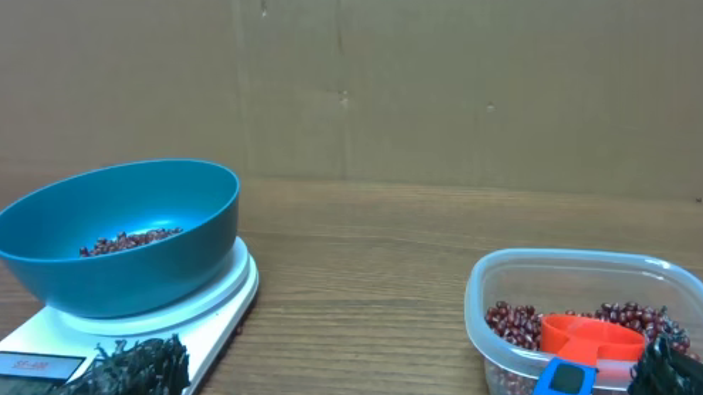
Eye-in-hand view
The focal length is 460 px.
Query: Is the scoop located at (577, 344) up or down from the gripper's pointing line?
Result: down
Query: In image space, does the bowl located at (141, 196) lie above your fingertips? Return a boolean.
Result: true
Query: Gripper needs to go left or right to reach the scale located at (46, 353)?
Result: left
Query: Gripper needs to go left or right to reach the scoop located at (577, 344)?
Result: right
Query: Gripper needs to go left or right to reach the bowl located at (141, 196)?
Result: left
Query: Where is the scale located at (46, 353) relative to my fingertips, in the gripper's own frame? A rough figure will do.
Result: left 26 centimetres, down 16 centimetres, forward 17 centimetres
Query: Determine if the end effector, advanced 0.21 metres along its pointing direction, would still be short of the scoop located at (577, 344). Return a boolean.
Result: false
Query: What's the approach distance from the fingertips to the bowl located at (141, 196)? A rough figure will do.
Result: 31 centimetres
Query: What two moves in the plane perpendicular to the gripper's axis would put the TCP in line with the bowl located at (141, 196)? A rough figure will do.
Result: left 25 centimetres, down 11 centimetres
